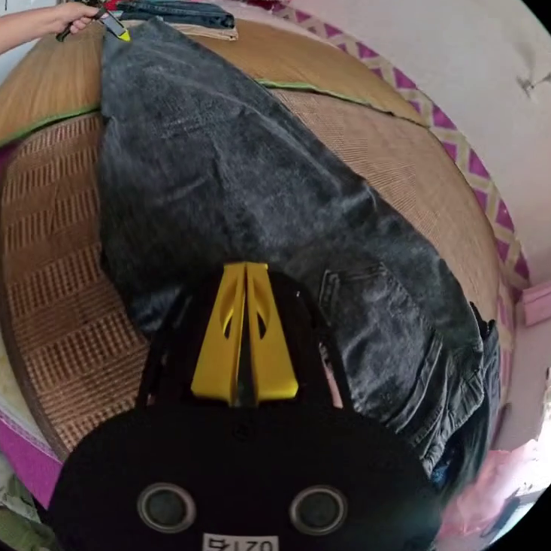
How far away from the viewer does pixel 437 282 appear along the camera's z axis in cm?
35.5

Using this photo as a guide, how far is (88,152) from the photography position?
0.707 ft

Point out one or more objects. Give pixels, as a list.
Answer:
- jeans (210, 168)

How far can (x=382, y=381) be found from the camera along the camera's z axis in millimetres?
272

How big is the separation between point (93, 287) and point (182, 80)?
45.0cm

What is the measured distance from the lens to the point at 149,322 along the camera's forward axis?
0.191 m

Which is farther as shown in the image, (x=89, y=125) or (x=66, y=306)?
(x=89, y=125)

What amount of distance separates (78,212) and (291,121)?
1.438 feet

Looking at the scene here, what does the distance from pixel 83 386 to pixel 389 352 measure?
388mm

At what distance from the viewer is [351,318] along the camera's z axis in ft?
0.924

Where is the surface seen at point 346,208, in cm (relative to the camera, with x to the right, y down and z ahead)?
(12.9, -11.7, 36.2)

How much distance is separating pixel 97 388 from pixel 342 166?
52.1cm

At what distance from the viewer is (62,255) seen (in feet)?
0.552

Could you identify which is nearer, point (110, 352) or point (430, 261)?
point (110, 352)

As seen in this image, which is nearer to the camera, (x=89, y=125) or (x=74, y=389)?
(x=74, y=389)

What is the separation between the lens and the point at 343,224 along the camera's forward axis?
0.362m

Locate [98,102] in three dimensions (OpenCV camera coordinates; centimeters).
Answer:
(-33.7, -34.0, 23.5)

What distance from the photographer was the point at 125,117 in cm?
24.4
